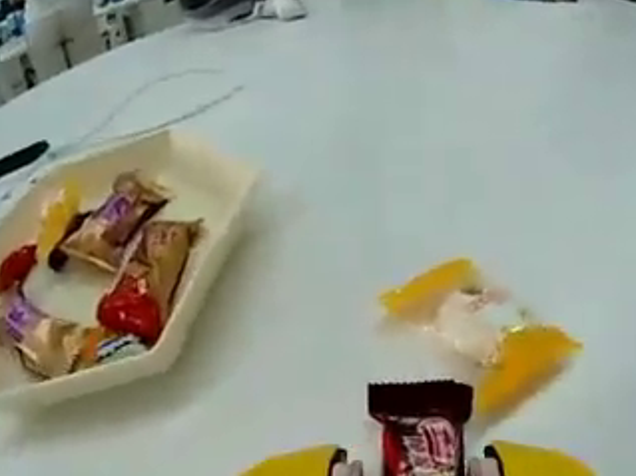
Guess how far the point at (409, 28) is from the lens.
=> ~21.9 inches
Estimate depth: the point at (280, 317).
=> ~7.5 inches
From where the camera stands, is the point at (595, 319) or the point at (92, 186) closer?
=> the point at (595, 319)
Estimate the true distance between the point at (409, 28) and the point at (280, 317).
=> ~20.5 inches
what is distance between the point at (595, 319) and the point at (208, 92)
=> ~16.4 inches
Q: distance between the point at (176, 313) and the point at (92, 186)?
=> ~7.0 inches
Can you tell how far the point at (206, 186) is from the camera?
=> ~10.2 inches
